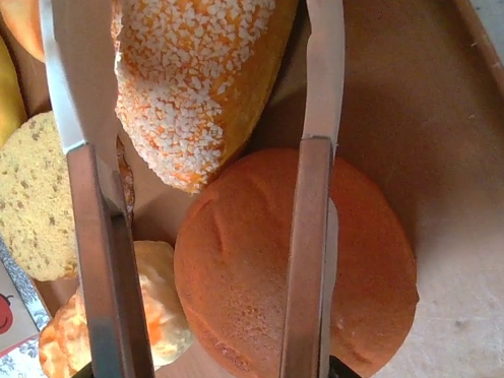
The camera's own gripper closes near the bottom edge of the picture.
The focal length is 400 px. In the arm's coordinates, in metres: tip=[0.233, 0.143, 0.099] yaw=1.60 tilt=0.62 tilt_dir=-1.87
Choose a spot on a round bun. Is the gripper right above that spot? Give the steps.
Round bun: pixel (366, 292)
Spot straight below the gripper: (213, 377)
Error right in the image ≈ 0.024 m
Error up in the image ≈ 0.011 m
Image right, in the arm's axes = (cos(yaw), sin(yaw)) = (cos(1.60), sin(1.60)) = (-0.029, 1.000)
Image up, in the arm's axes = (-sin(yaw), cos(yaw)) = (-1.000, -0.029)
Move = error right × image right + error up × image up = 0.024 × (-0.029, 1.000) + 0.011 × (-1.000, -0.029) = (-0.012, 0.024) m
Goal = tip + move = (0.233, 0.143) + (-0.012, 0.024) = (0.221, 0.167) m
Length of the move = √((-0.012)² + 0.024²) = 0.027 m
Lined up (within 0.02 m)? 0.027 ≥ 0.02, so no
